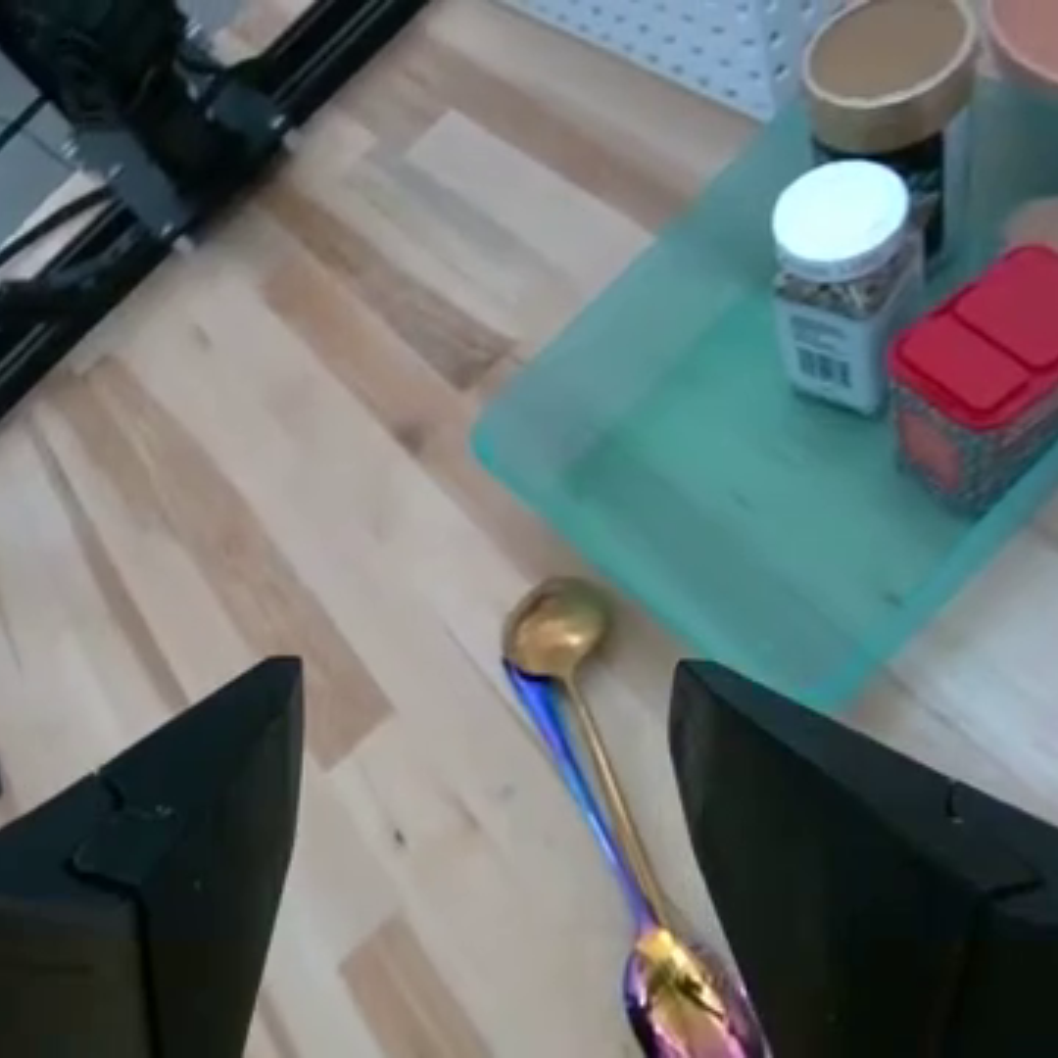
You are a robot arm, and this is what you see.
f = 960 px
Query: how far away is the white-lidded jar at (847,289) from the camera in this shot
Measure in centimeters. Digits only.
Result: 34.3
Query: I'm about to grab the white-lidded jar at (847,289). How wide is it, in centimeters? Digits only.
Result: 5.4
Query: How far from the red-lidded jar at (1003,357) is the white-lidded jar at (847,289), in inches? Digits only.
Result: 2.2
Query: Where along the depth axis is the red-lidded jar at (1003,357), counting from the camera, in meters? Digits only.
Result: 0.318
